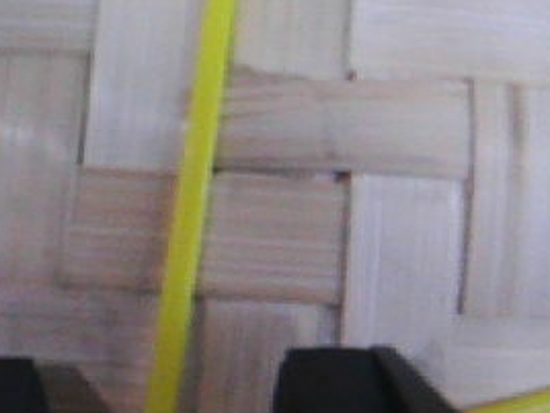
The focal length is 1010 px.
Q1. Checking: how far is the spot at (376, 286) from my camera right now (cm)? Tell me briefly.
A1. Approximately 13.6cm.

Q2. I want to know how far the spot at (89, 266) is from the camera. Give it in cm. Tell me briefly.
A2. It's roughly 12.9cm from the lens.

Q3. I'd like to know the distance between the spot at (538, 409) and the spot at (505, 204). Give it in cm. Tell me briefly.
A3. Roughly 2.8cm in a straight line.

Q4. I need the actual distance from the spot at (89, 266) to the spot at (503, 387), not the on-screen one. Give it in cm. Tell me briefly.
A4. I'd say 5.8cm.

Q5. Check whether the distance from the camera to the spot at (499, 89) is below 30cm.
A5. yes

